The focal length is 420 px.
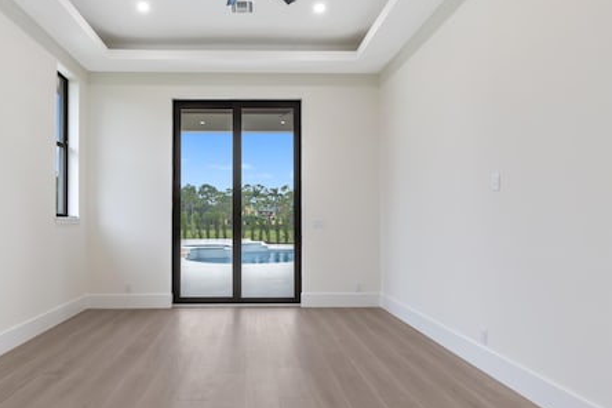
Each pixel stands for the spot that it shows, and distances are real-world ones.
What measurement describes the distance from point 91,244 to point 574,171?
4648 millimetres

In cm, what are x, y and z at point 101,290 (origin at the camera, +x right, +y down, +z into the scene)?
(-245, 103, 477)

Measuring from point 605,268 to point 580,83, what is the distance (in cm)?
91

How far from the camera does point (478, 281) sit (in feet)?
10.3

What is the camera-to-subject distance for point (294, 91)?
5267 millimetres

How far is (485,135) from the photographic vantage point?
3.13 metres

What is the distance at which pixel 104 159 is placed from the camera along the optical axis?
486 cm

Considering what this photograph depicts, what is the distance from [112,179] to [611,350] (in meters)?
4.73

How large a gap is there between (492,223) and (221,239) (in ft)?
10.6

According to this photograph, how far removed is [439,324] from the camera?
3.74 m

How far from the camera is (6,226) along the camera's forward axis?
3089 mm

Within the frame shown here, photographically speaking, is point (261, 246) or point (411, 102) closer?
point (411, 102)

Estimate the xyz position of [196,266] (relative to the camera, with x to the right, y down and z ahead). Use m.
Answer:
(-1.39, 0.79, 5.17)

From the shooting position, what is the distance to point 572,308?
231cm

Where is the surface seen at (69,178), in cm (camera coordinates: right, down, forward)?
(-270, -29, 456)

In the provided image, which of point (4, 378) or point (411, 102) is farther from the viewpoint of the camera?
point (411, 102)

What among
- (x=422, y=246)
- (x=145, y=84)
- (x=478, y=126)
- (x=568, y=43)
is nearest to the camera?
(x=568, y=43)

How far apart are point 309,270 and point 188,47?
2991 millimetres

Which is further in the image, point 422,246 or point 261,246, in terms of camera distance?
point 261,246

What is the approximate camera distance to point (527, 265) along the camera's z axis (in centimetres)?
265

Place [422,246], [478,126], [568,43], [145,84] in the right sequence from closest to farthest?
1. [568,43]
2. [478,126]
3. [422,246]
4. [145,84]

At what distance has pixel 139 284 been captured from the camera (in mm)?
4844

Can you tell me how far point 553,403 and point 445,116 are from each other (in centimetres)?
223
